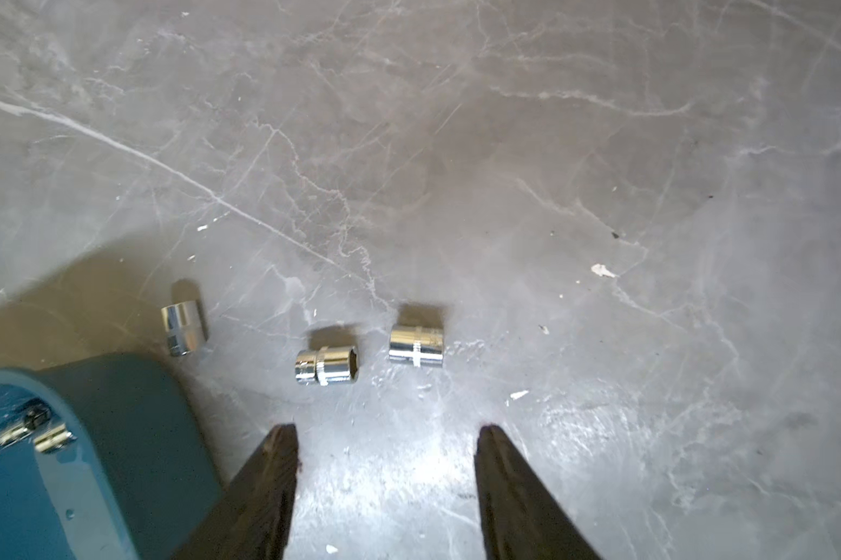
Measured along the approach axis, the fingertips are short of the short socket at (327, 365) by 0.073 metres.
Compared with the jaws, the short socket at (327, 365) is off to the left.
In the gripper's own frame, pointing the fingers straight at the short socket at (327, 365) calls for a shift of 0.025 metres left and 0.047 metres down.
